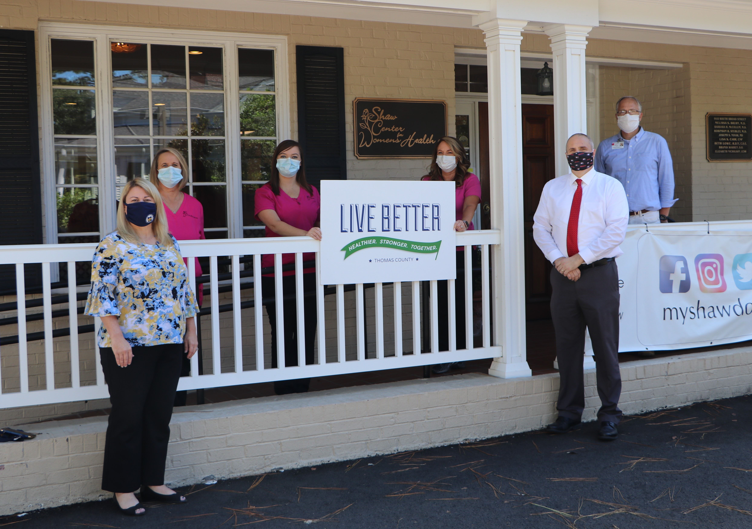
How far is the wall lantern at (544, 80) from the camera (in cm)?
678.1
